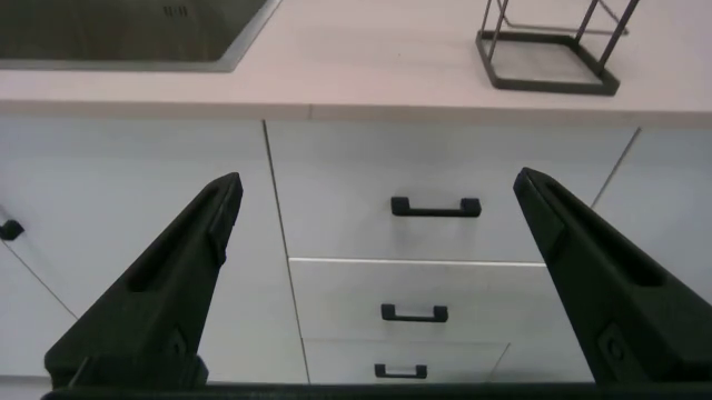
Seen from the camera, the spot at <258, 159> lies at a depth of 38.5cm.
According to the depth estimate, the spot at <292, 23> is 51.6cm from the camera.
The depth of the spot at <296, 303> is 56.0cm.
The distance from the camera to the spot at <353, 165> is 38.9cm.
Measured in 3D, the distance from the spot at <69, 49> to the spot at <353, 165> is 68.4cm.
